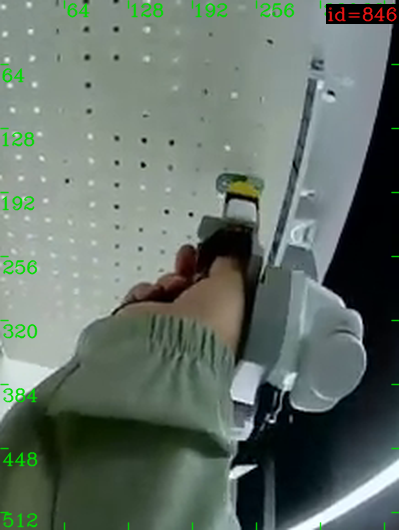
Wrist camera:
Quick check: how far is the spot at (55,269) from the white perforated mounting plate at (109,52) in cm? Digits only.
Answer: 26.6
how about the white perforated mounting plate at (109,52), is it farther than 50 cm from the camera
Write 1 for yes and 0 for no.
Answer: 0
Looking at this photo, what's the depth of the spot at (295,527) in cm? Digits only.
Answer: 312.3
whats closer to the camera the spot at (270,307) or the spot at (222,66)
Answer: spot at (270,307)
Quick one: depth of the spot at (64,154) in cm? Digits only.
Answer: 34.8
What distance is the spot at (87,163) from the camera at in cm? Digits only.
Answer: 35.5
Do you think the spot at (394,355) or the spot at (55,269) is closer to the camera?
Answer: spot at (55,269)
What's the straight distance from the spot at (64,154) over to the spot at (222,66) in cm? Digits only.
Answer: 17.1
